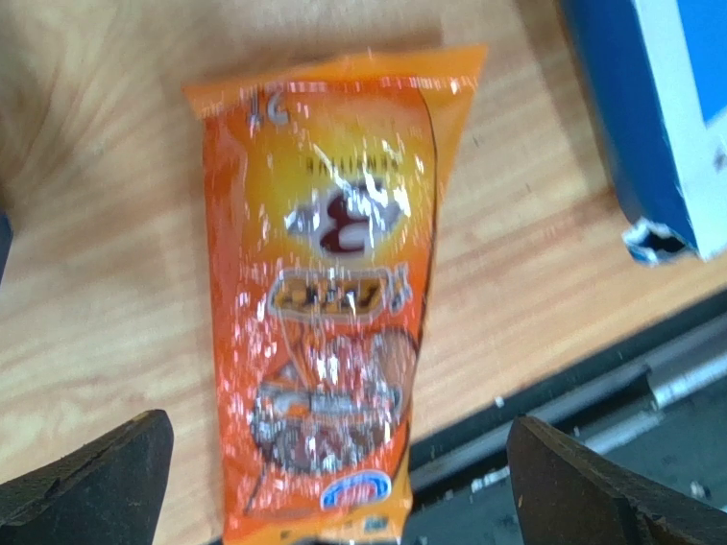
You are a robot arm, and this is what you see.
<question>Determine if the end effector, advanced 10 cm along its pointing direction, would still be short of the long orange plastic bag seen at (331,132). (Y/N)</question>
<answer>N.</answer>
